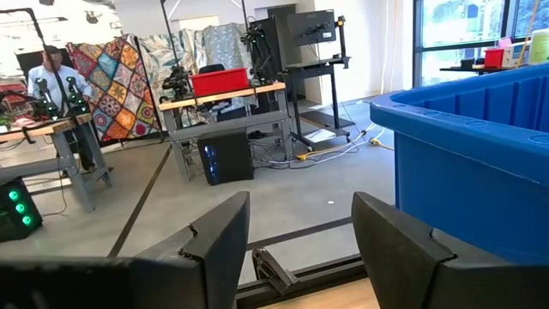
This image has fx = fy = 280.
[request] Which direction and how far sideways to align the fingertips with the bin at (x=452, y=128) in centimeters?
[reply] Right: 9.5 cm
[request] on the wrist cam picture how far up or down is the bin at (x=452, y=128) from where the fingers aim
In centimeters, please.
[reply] Up: 1.5 cm
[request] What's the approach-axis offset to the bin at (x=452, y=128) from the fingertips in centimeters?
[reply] 6.6 cm
